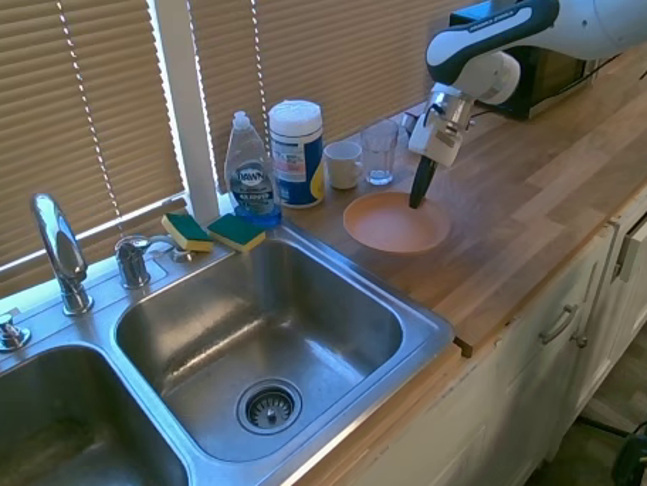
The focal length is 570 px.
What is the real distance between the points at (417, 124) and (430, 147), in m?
0.05
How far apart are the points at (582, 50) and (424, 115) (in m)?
0.29
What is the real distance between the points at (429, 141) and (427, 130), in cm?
2.1
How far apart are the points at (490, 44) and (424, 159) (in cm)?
27.9
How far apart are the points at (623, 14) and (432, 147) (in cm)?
39.4
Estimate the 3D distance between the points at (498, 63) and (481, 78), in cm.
4.2
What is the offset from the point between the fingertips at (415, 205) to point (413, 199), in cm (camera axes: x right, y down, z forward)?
-0.4, -1.2, -0.7
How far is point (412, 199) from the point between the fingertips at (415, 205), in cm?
1.4
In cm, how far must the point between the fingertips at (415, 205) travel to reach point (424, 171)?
7.2
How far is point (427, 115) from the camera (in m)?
1.03
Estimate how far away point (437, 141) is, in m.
1.08
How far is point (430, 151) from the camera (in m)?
1.06
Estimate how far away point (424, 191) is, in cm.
112.2
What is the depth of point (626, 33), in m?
0.79
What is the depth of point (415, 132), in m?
1.04
